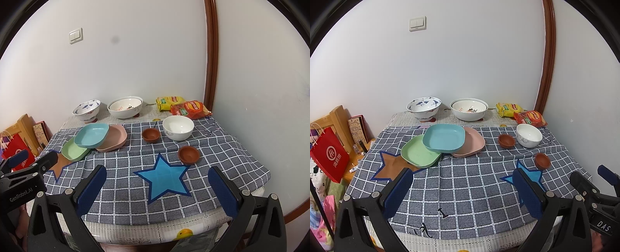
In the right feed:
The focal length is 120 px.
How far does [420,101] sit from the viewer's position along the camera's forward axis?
0.634m

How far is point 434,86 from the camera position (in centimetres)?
62.2

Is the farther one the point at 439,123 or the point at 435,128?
the point at 439,123

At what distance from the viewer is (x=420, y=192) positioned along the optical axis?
11.40 inches

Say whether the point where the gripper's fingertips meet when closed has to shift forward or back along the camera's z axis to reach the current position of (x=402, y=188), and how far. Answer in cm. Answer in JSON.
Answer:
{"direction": "back", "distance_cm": 4.9}

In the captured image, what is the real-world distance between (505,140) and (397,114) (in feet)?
1.992

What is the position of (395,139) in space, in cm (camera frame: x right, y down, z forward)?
(-29.2, 2.1, 45.5)

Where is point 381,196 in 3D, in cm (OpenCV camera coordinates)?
(-5.6, 4.3, 6.0)

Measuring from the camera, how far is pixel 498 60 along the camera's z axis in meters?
0.570

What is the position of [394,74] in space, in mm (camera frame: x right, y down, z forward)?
(-390, -343, 538)

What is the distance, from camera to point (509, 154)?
0.414 metres

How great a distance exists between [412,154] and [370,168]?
174 millimetres

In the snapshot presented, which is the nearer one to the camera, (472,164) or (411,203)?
(411,203)

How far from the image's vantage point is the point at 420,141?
44.7 cm

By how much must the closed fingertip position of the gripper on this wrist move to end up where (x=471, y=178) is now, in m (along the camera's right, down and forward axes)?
(0.025, 0.096, 0.213)

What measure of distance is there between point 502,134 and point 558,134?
1.587 ft

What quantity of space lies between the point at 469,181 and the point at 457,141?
14.5 centimetres

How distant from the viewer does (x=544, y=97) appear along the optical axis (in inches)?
26.64

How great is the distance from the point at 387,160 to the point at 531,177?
49.3cm

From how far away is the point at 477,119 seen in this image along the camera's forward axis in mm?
574

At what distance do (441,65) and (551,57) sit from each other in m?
0.717

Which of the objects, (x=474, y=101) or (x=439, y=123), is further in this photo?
(x=474, y=101)

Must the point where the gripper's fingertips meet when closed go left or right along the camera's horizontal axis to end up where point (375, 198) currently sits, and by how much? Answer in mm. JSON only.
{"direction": "left", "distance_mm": 59}

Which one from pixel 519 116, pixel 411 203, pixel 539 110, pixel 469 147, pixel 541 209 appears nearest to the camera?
pixel 541 209

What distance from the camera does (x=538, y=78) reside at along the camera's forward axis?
0.642 metres

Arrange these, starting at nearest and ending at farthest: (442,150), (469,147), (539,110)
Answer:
(442,150), (469,147), (539,110)

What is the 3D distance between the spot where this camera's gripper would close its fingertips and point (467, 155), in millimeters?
261
